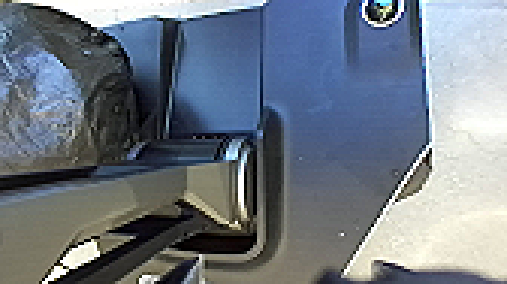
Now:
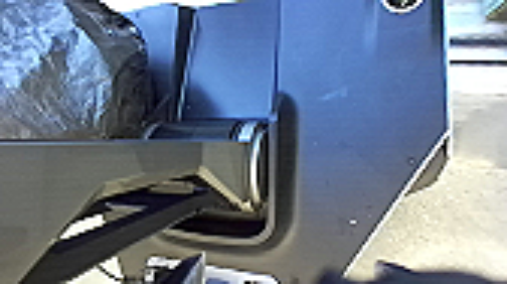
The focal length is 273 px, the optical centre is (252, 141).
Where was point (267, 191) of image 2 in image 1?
[255, 207]
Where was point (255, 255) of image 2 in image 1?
[247, 270]
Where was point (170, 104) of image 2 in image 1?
[157, 120]
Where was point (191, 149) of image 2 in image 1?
[175, 176]
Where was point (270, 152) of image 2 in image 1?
[257, 168]
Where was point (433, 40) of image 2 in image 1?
[412, 55]
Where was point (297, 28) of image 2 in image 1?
[281, 43]
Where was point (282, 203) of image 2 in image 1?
[271, 218]
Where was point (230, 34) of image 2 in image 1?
[215, 47]
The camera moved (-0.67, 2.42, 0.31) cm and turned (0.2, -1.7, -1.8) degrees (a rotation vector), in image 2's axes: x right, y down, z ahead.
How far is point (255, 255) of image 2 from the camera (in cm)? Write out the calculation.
Match in image 1: (247, 270)
Lens distortion: small
Corrected for the turn = (247, 270) rotated by (-0.2, 1.7, 1.8) degrees = (251, 271)
Parallax in y = 271 − 255 = 16 px
Pixels from centre = 271 − 141 = 130 px
Depth = (focal length × move down − pixels from centre × move ahead) ÷ parallax = (273 × 2.42 − 130 × 0.31) ÷ 16 = (660.66 − 40.3) ÷ 16 = 620.36 ÷ 16 = 38.8 cm
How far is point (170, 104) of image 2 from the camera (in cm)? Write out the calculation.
Match in image 1: (157, 120)
Lens distortion: small
Corrected for the turn = (157, 120) rotated by (-0.2, 1.7, 1.8) degrees = (167, 118)
Parallax in y = 118 − 104 = 14 px
Pixels from centre = 118 − 141 = -23 px
Depth = (focal length × move down − pixels from centre × move ahead) ÷ parallax = (273 × 2.42 − (-23) × 0.31) ÷ 14 = (660.66 − (-7.13)) ÷ 14 = 667.79 ÷ 14 = 47.7 cm
